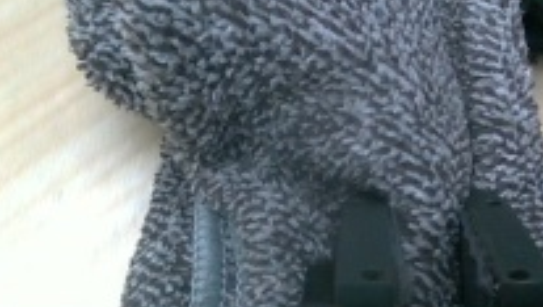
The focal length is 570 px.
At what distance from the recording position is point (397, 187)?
0.088 metres

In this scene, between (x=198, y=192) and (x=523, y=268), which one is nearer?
(x=523, y=268)

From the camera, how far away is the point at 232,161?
0.319ft

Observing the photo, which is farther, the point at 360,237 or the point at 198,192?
the point at 198,192

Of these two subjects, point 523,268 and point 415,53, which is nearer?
point 523,268

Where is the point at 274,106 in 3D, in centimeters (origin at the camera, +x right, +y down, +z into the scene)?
(0.1, -0.7, 9.3)

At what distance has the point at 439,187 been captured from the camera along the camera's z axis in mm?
88

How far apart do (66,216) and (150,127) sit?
2.7 centimetres

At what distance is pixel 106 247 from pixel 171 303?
0.116ft

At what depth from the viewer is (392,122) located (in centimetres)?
8.9

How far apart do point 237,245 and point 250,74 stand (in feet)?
0.092

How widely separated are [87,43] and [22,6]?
0.054 m

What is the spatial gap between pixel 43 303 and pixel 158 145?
0.134ft

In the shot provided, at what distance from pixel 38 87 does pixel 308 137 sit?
0.252 ft

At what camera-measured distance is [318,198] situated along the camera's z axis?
93mm

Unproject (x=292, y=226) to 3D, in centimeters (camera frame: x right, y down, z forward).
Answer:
(0.4, 1.2, 9.3)

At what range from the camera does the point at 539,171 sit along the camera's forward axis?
90 millimetres

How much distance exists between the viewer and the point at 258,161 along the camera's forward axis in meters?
0.096

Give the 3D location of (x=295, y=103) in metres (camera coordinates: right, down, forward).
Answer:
(0.004, -0.008, 0.092)

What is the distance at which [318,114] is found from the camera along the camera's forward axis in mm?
91

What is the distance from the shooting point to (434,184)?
0.287ft
